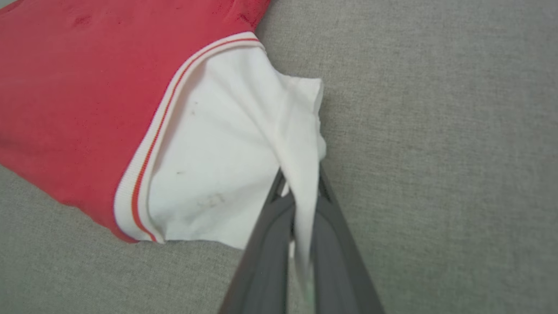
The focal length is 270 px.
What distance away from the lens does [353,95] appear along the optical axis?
0.543 feet

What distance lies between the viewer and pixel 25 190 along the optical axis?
20.0 cm

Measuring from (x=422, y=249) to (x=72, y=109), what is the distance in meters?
0.25

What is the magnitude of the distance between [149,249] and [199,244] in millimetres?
32

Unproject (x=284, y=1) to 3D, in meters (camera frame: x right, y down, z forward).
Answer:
(0.004, -0.131, 0.216)

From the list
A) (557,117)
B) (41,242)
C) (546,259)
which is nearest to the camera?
(546,259)

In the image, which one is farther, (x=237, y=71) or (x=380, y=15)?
(x=380, y=15)

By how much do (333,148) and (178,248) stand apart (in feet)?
0.35

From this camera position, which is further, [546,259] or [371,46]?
[371,46]

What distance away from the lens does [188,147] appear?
0.484 feet

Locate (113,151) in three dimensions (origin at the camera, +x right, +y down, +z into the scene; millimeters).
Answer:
(-109, -4, 181)

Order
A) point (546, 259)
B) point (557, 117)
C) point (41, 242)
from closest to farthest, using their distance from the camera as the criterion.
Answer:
point (546, 259)
point (557, 117)
point (41, 242)

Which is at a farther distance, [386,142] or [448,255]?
[386,142]

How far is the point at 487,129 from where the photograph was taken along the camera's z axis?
0.463 feet

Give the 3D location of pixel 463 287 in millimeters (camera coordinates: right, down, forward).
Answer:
(86, 61, 117)

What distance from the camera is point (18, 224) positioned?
192 millimetres

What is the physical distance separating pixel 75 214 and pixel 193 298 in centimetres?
10.3

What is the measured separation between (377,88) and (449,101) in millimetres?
44

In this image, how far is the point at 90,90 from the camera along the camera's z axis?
20.8 centimetres

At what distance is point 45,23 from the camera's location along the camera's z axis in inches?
10.50

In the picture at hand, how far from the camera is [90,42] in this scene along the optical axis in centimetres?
23.6

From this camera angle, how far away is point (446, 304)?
116 mm

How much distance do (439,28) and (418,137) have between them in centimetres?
9.2
